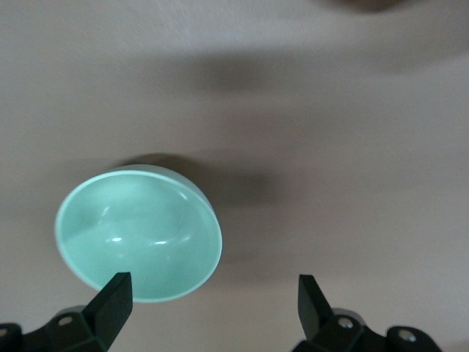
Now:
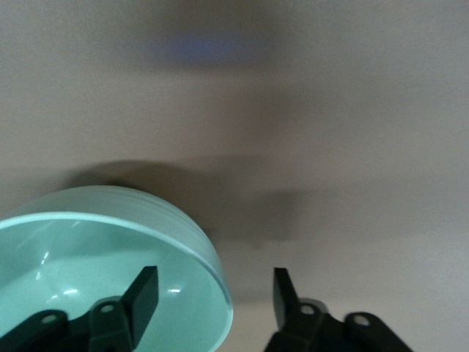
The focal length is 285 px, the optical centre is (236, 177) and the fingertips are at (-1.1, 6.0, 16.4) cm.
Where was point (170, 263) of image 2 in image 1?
[185, 217]
